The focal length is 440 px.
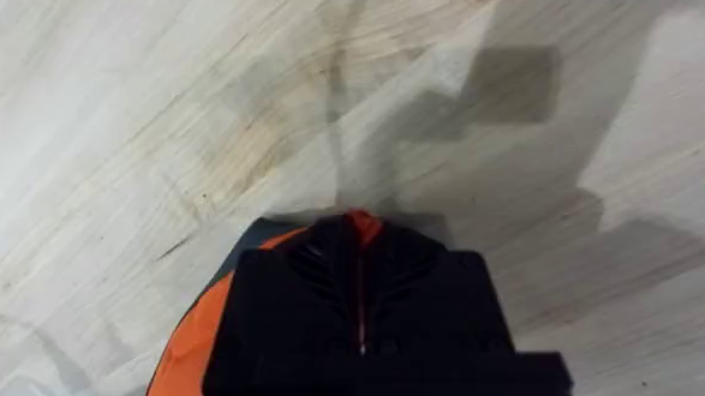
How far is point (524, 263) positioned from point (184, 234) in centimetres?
19.0

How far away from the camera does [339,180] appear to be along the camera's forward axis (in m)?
0.22

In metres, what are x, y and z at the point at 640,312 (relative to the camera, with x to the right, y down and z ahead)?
(0.126, 0.050, 0.190)

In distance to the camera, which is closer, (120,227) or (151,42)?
(151,42)

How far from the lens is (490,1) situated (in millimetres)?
173

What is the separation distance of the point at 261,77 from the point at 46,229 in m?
0.20

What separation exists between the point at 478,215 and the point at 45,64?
0.26 m

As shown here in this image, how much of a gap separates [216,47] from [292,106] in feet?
0.16

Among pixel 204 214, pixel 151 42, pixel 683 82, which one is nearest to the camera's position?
pixel 683 82

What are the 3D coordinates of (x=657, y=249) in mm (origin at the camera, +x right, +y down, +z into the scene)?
(126, 21, 180)

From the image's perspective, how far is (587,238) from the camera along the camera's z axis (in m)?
0.19

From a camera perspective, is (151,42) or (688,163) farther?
(151,42)

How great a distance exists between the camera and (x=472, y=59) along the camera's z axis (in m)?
0.18

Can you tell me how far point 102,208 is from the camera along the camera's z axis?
0.919 ft

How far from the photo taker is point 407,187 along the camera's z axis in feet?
0.68

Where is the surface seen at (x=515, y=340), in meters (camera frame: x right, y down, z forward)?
(0.080, 0.070, 0.214)

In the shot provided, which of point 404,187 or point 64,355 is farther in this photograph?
point 64,355

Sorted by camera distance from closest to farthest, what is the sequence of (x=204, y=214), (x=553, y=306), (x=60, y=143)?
(x=553, y=306) < (x=204, y=214) < (x=60, y=143)

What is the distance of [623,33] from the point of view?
16.1 cm

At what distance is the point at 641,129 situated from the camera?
16.9 centimetres

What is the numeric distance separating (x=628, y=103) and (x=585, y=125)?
1.7 centimetres

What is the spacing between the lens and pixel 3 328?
14.09 inches

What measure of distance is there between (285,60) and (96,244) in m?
0.19
